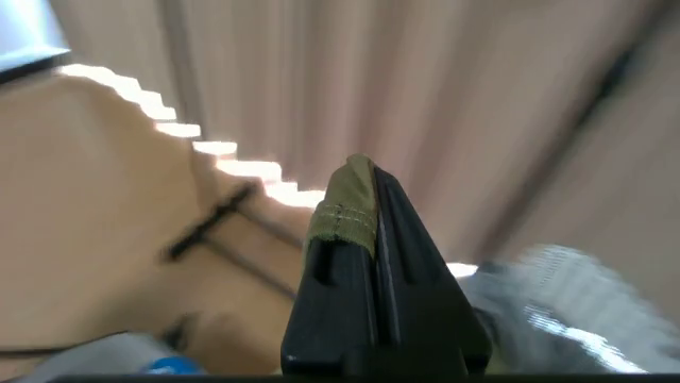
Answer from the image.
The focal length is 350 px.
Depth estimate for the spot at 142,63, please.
115.8 centimetres
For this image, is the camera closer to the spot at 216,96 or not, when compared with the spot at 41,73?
yes
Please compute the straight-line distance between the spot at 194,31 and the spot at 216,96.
19.7 centimetres
